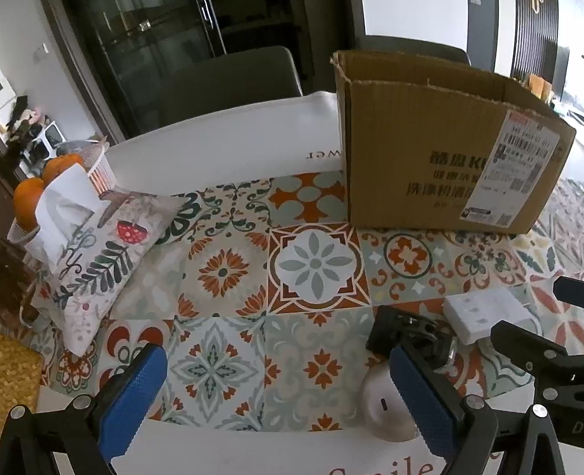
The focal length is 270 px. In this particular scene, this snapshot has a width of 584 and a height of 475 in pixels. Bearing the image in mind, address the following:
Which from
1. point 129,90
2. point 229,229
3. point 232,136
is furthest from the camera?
point 129,90

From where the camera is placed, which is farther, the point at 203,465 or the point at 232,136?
the point at 232,136

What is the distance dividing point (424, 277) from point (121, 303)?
32.5 cm

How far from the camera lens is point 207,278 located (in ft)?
0.87

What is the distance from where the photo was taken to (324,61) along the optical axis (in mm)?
1343

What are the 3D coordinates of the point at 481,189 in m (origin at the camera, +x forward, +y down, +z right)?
(0.208, -0.051, 0.179)

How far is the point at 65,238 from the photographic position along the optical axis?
0.23m

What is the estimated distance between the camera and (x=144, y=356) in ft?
0.29

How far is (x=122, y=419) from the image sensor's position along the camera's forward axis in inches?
2.31

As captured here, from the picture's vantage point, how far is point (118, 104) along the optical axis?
1294mm

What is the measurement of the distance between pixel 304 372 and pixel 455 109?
0.24m

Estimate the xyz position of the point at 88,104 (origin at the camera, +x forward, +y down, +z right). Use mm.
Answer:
(1145, -858, -1200)

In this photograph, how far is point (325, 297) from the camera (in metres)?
0.23

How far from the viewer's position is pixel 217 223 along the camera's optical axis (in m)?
0.32

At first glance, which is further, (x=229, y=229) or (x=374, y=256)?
(x=229, y=229)

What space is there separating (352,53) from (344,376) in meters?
0.33

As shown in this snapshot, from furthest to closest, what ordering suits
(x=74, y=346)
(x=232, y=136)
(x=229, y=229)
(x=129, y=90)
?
(x=129, y=90) → (x=232, y=136) → (x=229, y=229) → (x=74, y=346)

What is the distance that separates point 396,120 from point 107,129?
1.77 metres

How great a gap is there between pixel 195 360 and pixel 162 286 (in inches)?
3.80

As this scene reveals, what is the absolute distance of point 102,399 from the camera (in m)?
0.06

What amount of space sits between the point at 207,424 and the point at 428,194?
0.909 feet

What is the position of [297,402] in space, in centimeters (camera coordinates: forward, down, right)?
(17.9, 12.5, 0.6)
